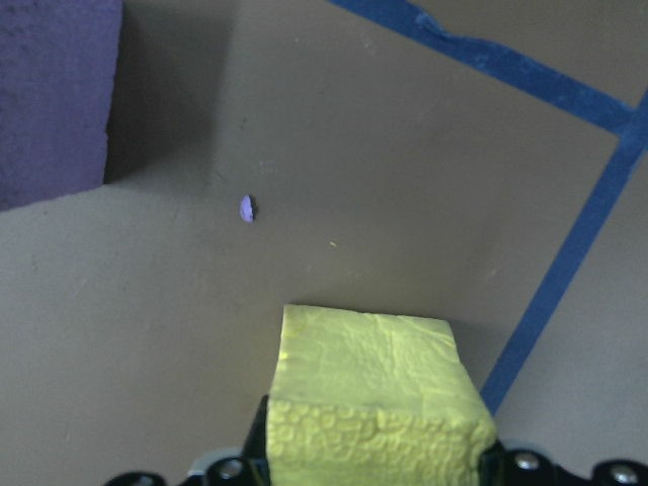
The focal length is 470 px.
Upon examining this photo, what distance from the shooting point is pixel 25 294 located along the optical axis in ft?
0.549

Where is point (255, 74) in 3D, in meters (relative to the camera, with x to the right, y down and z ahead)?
(-0.023, -0.054, 0.150)

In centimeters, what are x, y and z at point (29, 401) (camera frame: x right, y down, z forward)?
(-11.4, 6.1, 17.8)

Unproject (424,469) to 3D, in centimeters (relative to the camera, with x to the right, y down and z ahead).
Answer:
(2.5, 5.8, 11.9)

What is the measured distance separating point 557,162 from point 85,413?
7.76 inches

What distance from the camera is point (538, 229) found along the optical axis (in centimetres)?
16.7

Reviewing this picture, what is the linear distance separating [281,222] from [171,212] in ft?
0.125

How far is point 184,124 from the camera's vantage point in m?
0.154

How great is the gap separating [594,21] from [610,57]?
0.49 inches

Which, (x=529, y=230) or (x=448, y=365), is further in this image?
(x=529, y=230)

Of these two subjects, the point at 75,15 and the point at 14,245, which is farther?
the point at 14,245

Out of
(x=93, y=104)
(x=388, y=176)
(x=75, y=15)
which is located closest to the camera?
(x=75, y=15)

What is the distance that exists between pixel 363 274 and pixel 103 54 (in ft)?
0.355

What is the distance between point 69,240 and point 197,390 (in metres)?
0.072

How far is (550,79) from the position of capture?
15.3 cm

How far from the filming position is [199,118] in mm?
153

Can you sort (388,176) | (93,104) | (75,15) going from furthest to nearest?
1. (388,176)
2. (93,104)
3. (75,15)

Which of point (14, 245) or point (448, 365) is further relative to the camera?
point (14, 245)

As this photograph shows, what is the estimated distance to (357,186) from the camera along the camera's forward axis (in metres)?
0.161

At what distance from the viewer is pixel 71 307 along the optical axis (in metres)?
0.169

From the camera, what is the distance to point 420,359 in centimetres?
14.3

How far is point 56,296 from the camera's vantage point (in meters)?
0.168

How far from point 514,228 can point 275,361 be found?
0.100m
